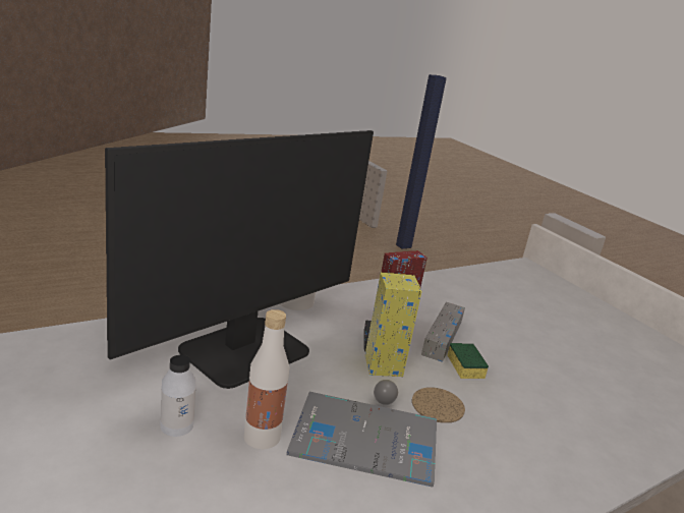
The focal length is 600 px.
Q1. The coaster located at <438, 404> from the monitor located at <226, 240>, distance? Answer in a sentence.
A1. The real-world distance between the coaster located at <438, 404> and the monitor located at <226, 240> is approximately 49.8 cm.

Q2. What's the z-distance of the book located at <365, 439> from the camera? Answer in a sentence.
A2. From the lens, the book located at <365, 439> is about 101.4 cm away.

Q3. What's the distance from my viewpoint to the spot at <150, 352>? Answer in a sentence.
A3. The distance from the camera to the spot at <150, 352> comes out to 117.4 cm.

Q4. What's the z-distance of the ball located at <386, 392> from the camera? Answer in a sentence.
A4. The camera is separated from the ball located at <386, 392> by 109.7 cm.

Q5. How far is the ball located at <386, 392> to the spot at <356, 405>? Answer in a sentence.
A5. Going straight from the ball located at <386, 392> to the spot at <356, 405> covers 5.9 cm.

